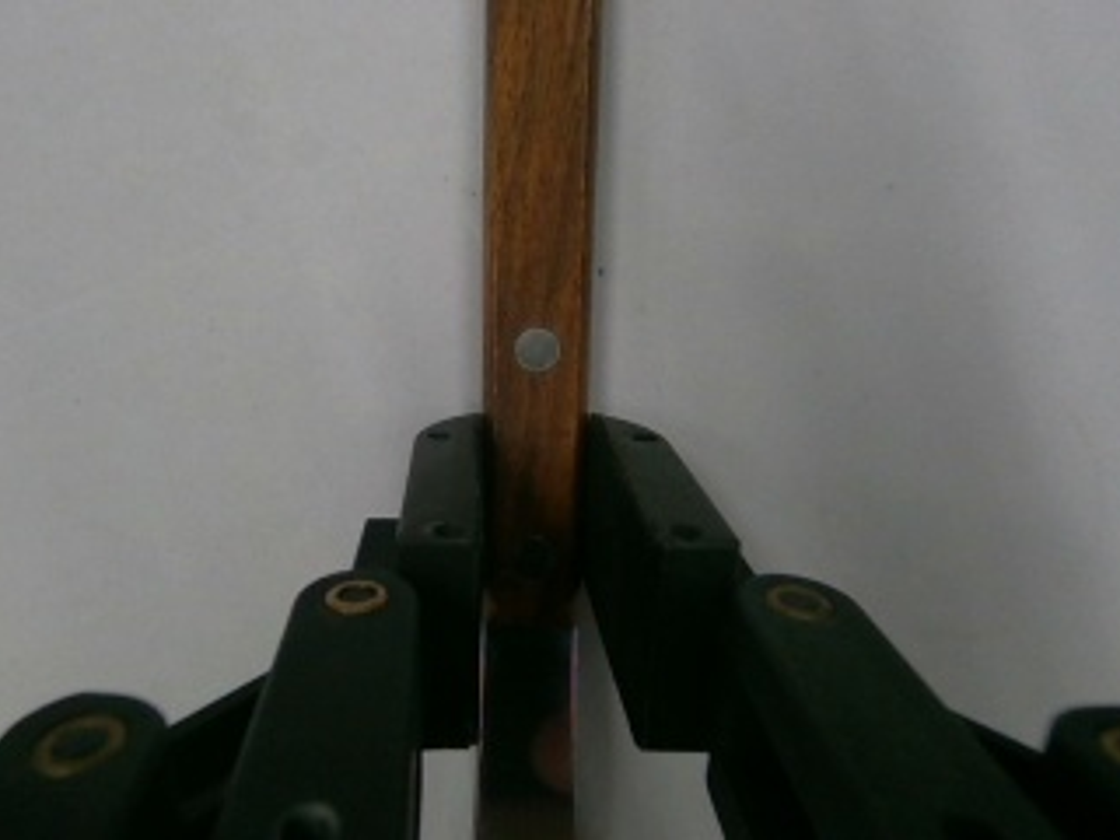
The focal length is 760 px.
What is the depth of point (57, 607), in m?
0.11
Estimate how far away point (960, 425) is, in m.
0.11
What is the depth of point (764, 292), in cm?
11.0
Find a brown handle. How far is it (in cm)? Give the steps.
Position in the image: (523, 267)
Opposite edges: (487, 310), (585, 311)
Size in the image = √((585 − 487)² + (311 − 310)²) = 98 px
True size ≈ 1.1 cm
Depth = focal length × true size / size in the image = 760 × 1.1 / 98 = 8.5 cm
